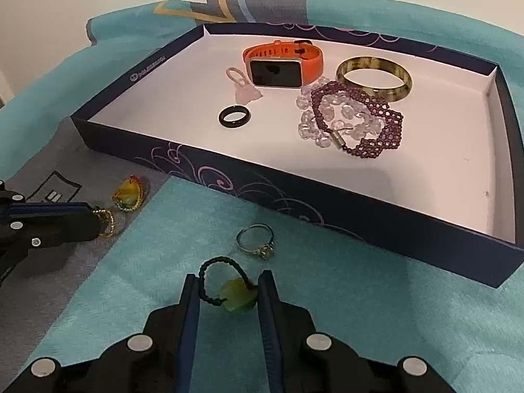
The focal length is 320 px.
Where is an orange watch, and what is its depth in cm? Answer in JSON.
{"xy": [280, 62], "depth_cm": 22.1}
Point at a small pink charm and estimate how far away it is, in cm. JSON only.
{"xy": [246, 93], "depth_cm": 23.8}
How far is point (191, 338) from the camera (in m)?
0.090
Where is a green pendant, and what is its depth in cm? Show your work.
Position in the image: (240, 299)
Opposite edges: (234, 278), (242, 310)
Span in the image = √((242 - 234)² + (310 - 278)²) = 33 px
Actual span ≈ 1.3 cm
Distance from the camera = focal length · actual span / span in the image = 320 · 1.3 / 33 = 12.6 cm
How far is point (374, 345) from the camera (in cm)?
10.8
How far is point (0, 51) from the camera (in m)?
0.896
